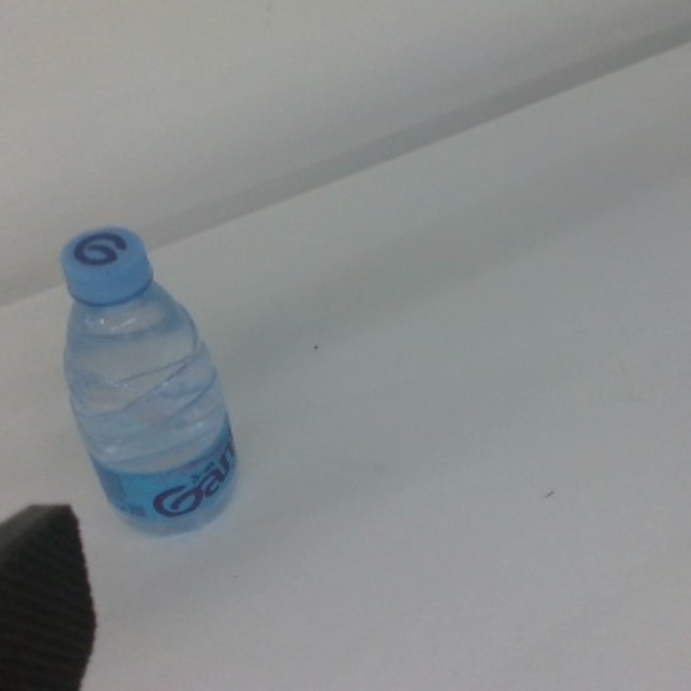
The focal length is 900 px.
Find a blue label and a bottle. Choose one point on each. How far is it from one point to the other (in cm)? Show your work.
Blue label: pixel (152, 494), depth ~ 42.4 cm
Bottle: pixel (148, 403), depth ~ 38.6 cm
Gap across the image ~ 4.7 cm
Depth gap = 42.4 - 38.6 = 3.8 cm
Straight-line distance = sqrt(gap across the image**2 + depth gap**2) = sqrt(4.7**2 + 3.8**2) = 6.0 cm
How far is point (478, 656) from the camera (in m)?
0.42
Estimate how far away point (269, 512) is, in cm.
46.9
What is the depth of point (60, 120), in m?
0.57
